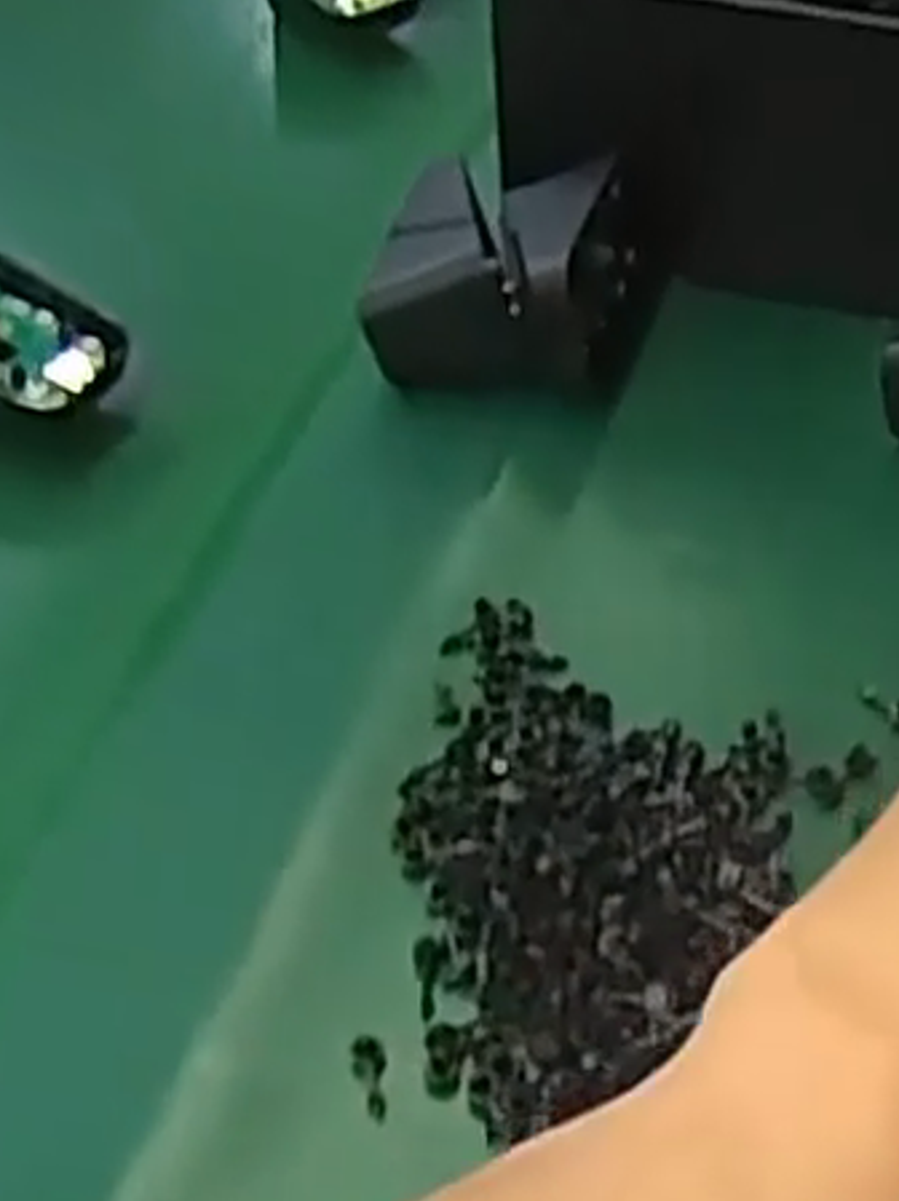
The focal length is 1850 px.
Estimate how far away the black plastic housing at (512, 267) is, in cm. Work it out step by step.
Endpoints: (365, 285), (656, 285)
Actual size: about 8.2 cm
Size in the image = 656 - 365 = 291 px
Distance = focal length * actual size / size in the image = 1850 * 8.2 / 291 = 52.1 cm
